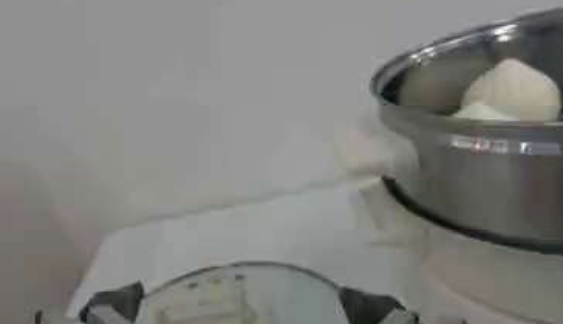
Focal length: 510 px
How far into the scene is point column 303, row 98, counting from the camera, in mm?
730 mm.
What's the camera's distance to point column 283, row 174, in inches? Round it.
Roughly 30 in from the viewpoint.
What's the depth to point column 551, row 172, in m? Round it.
0.27 m or so.
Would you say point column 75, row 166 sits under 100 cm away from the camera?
yep
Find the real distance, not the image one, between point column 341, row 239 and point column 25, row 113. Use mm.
Somewhere around 497 mm.
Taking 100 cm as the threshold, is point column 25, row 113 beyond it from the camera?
nope
